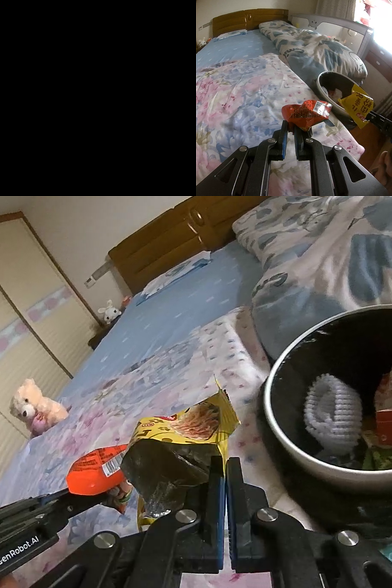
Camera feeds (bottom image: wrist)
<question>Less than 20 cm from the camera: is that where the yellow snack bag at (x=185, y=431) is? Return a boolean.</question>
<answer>true</answer>
